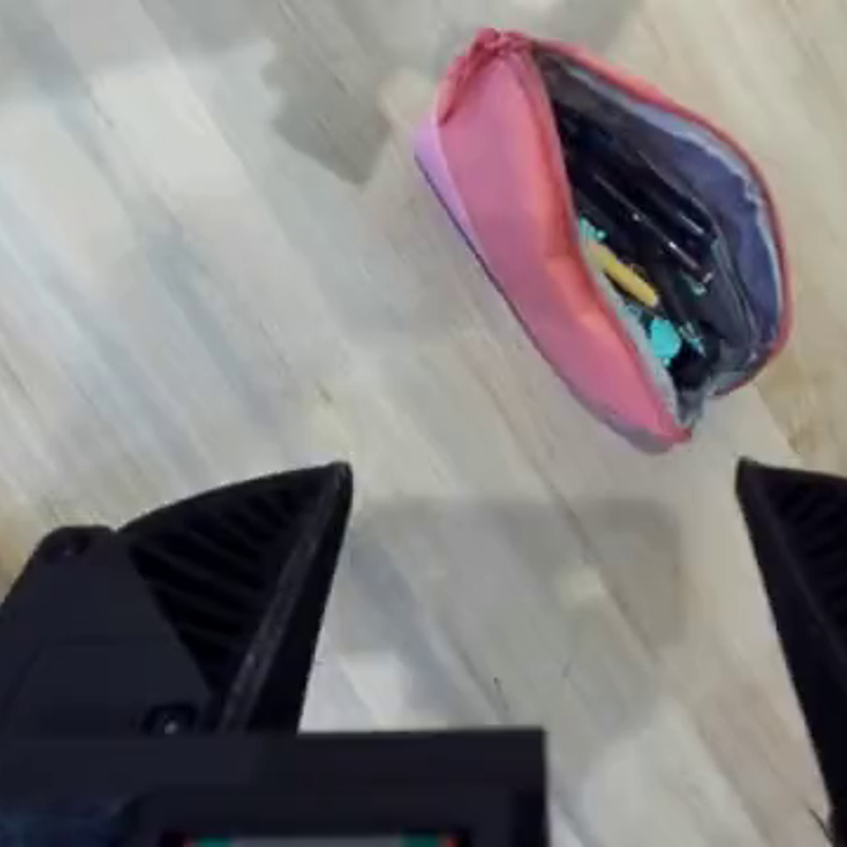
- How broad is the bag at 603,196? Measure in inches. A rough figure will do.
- Approx. 5 inches
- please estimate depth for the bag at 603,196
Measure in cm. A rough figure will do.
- Approx. 46 centimetres
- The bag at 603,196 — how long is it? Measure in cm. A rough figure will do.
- Approx. 22 centimetres
